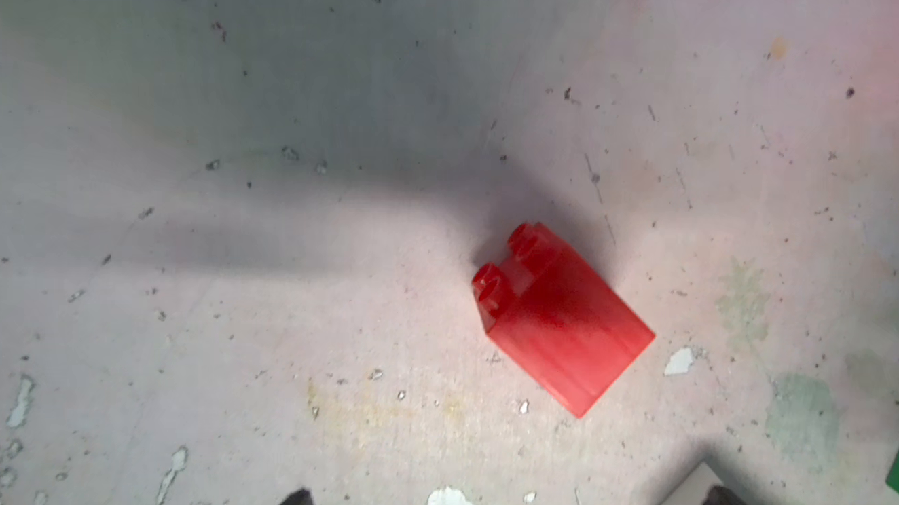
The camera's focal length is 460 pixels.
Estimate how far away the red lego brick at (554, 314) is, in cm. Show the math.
Real size ~ 4.5 cm
Edge pixels: (499, 264), (619, 374)
Size in the image = sqrt((619 - 499)**2 + (374 - 264)**2) = 163 px
Depth = focal length * real size / size in the image = 460 * 4.5 / 163 = 12.7 cm
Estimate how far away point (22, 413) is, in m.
0.133
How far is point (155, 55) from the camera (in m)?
0.120
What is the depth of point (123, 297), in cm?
13.1
